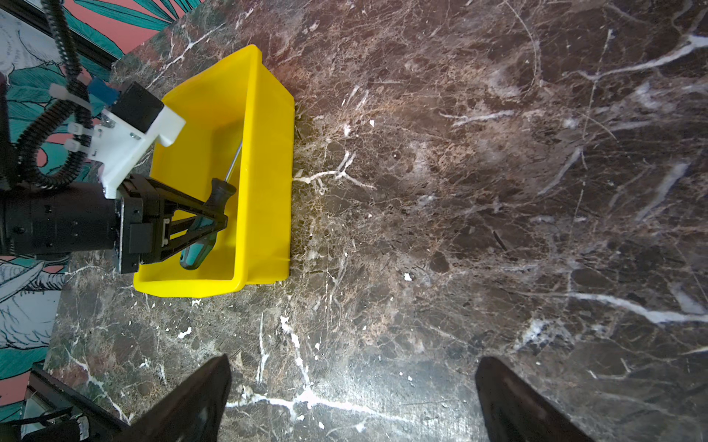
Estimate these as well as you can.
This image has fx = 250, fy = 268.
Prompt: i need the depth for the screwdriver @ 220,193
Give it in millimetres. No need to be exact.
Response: 289 mm

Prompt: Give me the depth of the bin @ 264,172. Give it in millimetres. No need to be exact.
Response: 254 mm

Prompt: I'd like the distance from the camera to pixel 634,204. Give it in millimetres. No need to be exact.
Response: 167 mm

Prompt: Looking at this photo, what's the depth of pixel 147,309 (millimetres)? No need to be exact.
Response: 399 mm

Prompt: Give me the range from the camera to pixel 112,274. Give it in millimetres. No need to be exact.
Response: 469 mm

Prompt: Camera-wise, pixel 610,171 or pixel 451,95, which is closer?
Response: pixel 610,171

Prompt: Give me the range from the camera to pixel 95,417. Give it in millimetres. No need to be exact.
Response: 404 mm

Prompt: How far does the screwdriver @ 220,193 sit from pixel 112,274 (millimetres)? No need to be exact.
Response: 370 mm

